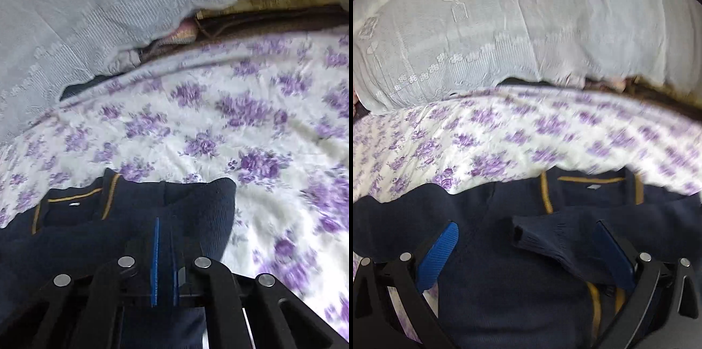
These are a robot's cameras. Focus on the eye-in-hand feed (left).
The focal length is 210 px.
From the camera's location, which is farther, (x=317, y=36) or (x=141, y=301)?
(x=317, y=36)

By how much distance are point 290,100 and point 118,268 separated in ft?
0.867

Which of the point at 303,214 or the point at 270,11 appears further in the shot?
the point at 270,11

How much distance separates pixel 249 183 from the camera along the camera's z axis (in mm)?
183

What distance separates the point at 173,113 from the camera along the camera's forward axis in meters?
0.297

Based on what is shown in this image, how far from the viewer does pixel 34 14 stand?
0.352m

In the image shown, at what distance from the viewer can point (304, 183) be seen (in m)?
0.159

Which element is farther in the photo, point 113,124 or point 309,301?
point 113,124

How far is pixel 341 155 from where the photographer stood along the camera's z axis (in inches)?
6.15

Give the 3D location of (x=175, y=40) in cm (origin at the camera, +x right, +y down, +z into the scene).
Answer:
(0.6, -33.6, 44.1)

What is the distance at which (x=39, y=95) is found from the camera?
549 mm

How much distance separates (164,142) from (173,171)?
0.175ft

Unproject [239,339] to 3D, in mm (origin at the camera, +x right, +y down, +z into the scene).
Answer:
(19, 48, 43)

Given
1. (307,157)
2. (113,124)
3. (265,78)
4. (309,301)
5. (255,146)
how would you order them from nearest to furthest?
(309,301) < (307,157) < (255,146) < (265,78) < (113,124)

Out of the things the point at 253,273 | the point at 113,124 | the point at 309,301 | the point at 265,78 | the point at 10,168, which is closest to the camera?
the point at 309,301

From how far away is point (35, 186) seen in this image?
1.108 feet

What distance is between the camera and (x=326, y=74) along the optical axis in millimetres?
215

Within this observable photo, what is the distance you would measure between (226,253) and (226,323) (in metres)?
0.104

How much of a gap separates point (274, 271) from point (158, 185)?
0.450 feet

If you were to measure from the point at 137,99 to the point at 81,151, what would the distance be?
138 mm

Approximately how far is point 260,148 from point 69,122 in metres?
0.398

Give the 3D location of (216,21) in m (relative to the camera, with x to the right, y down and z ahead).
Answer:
(0.107, -0.368, 0.393)

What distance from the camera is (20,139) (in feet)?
1.622
